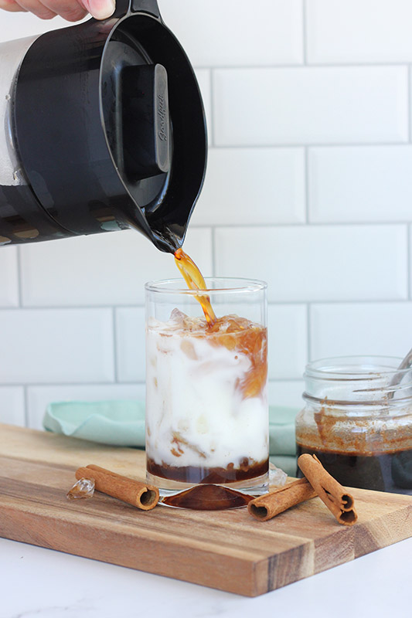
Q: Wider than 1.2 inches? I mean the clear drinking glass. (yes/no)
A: yes
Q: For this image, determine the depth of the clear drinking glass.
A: 27.3 inches
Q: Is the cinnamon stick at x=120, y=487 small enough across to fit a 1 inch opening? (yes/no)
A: yes
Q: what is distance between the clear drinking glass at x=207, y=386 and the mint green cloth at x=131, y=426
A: 6.8 inches
